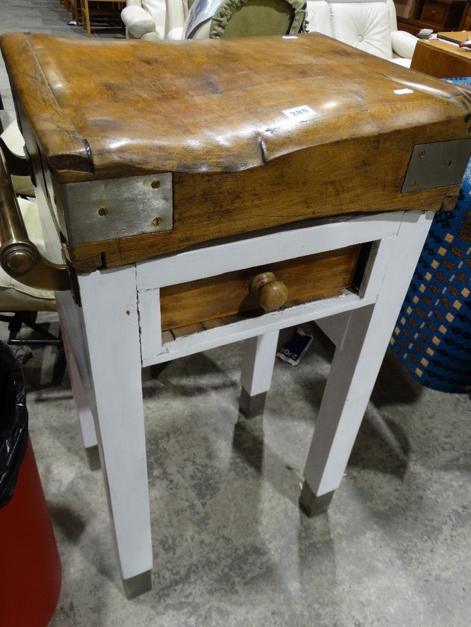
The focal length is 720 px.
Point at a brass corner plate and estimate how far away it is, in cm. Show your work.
Pixel: (117, 207)
Edges: (64, 214), (173, 200)
Size in pixels = sqrt((173 - 64)**2 + (214 - 200)**2) = 110 px
Real size ~ 14.4 cm
Depth = focal length * real size / size in pixels = 720 * 14.4 / 110 = 94.3 cm
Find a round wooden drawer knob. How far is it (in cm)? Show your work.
Pixel: (269, 291)
Edges: (256, 276), (281, 306)
Size in pixels = sqrt((281 - 256)**2 + (306 - 276)**2) = 39 px
Real size ~ 6.3 cm
Depth = focal length * real size / size in pixels = 720 * 6.3 / 39 = 116.3 cm
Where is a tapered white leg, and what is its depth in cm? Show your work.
Pixel: (119, 414)
Edges: (106, 271), (136, 592)
Size in pixels = sqrt((136 - 106)**2 + (592 - 271)**2) = 322 px
Real size ~ 52.7 cm
Depth = focal length * real size / size in pixels = 720 * 52.7 / 322 = 117.8 cm
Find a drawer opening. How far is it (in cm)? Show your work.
Pixel: (245, 303)
Edges: (162, 316), (365, 261)
Size in pixels = sqrt((365 - 162)**2 + (316 - 261)**2) = 210 px
Real size ~ 35.0 cm
Depth = focal length * real size / size in pixels = 720 * 35.0 / 210 = 120.0 cm
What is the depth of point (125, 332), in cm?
109.4
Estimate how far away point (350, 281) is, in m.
1.299
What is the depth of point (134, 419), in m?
1.214
